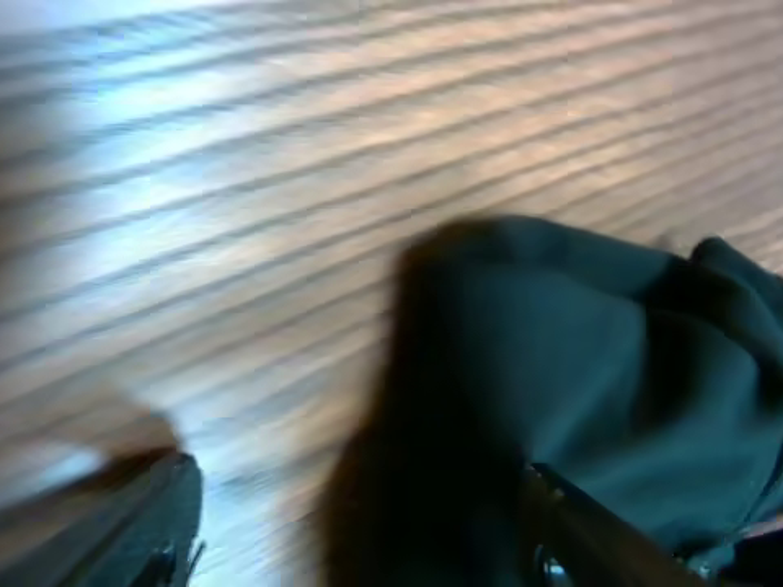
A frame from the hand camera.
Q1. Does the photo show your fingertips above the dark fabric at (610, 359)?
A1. No.

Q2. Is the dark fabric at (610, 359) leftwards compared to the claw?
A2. no

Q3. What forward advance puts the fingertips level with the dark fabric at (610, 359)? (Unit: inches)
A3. I'd say 1.4 inches.

